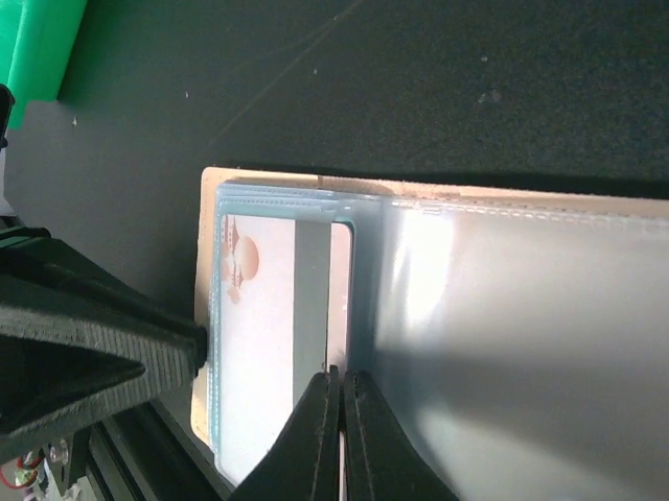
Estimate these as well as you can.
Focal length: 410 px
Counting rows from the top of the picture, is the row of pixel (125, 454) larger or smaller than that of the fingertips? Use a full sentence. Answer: The row number is larger for pixel (125, 454).
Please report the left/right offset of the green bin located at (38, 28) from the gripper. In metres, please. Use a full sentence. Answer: To line the gripper up with the green bin located at (38, 28), it needs to move 0.179 m to the left.
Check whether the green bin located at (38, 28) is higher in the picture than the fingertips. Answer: Yes.
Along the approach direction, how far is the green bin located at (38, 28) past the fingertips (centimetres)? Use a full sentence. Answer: The remaining forward travel before the fingers are even with the green bin located at (38, 28) is 19.9 cm.
